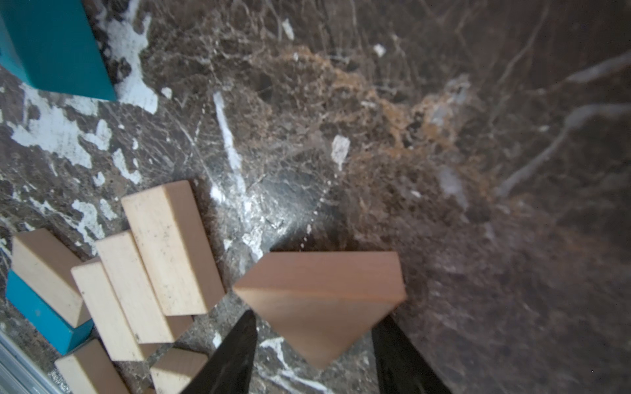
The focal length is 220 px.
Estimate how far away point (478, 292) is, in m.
0.08
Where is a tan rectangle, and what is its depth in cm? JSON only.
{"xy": [121, 345], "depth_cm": 13.0}
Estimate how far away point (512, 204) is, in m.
0.07
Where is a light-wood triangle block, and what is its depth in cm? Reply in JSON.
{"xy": [320, 296], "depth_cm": 6.9}
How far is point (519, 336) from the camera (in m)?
0.08
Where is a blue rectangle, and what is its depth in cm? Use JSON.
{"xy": [64, 337], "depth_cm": 14.7}
